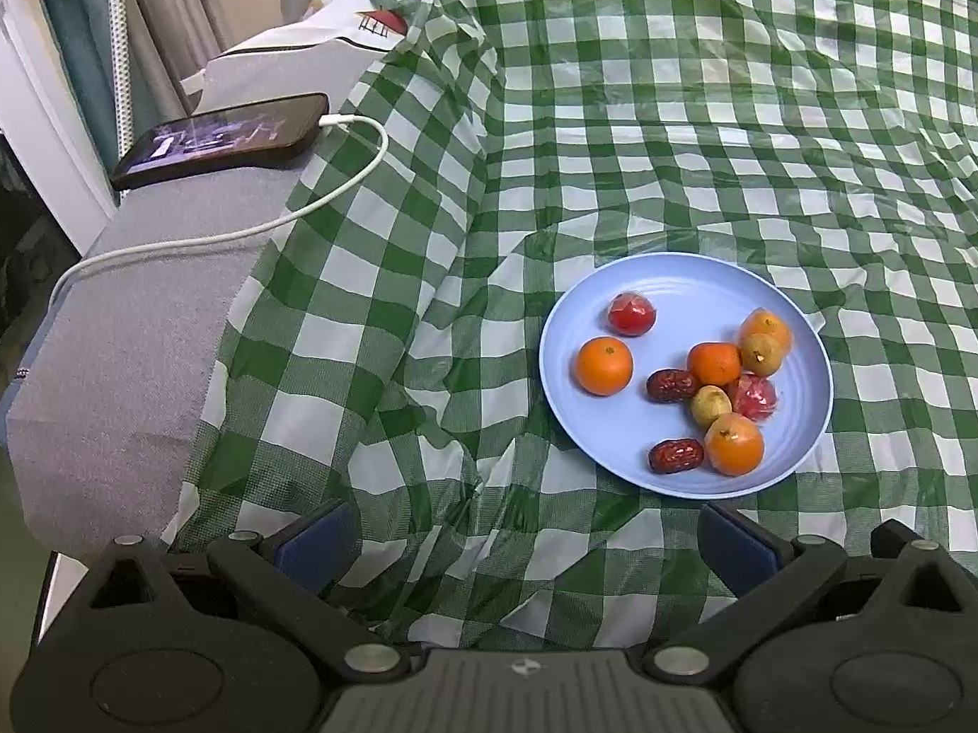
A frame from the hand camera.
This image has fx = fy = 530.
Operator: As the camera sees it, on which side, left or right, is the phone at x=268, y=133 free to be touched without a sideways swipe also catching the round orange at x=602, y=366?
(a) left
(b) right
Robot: a
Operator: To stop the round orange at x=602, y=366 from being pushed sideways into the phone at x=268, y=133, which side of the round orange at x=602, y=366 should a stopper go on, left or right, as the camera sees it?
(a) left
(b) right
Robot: a
